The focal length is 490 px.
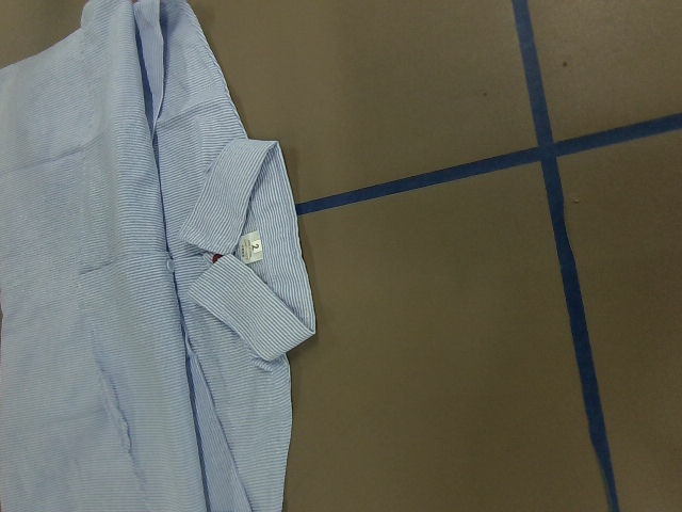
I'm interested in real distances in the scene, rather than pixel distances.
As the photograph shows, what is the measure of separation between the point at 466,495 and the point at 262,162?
30.0 centimetres

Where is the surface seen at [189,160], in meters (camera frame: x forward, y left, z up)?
(0.458, 0.142, 0.087)

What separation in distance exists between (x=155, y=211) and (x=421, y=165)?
251 mm

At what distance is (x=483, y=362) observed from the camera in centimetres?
34.4

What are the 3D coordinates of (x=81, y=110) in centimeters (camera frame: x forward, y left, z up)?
(51.7, 27.4, 15.1)

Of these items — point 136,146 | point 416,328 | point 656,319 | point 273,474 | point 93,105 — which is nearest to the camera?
point 656,319

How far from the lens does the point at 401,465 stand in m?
0.361

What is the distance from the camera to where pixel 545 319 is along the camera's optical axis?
33.0cm

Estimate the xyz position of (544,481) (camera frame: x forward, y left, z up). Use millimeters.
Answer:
(325, -133, -150)

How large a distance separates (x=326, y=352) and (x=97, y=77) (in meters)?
0.370

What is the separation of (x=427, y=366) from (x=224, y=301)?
17.9 cm

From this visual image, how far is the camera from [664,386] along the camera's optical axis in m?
0.302

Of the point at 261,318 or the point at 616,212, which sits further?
the point at 261,318

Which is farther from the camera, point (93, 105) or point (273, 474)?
point (93, 105)

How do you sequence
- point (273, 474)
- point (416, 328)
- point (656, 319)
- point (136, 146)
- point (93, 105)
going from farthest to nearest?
point (93, 105) → point (136, 146) → point (273, 474) → point (416, 328) → point (656, 319)

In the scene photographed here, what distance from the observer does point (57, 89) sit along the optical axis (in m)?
0.535

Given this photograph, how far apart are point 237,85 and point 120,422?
325mm

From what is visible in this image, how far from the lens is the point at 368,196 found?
0.386 metres

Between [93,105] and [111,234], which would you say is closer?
[111,234]

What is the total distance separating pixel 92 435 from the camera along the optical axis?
46.9 cm

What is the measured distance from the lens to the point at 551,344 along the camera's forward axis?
1.076ft

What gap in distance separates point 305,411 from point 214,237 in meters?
0.166

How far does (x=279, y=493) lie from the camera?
0.387 meters
